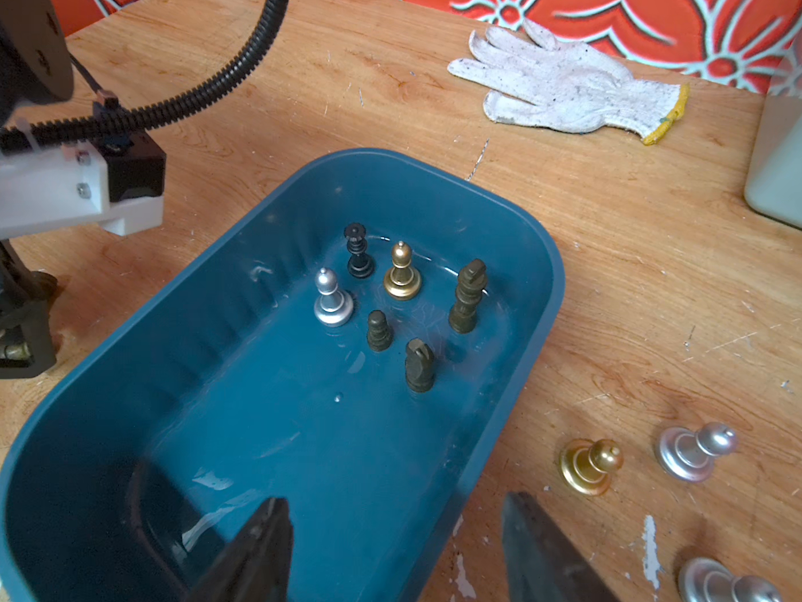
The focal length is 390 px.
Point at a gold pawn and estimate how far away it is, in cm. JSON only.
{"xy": [402, 276], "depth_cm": 25.2}
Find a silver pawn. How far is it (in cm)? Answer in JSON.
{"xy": [689, 451], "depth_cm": 19.0}
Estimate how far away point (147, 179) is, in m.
0.192
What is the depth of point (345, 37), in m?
0.465
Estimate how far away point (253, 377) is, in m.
0.234
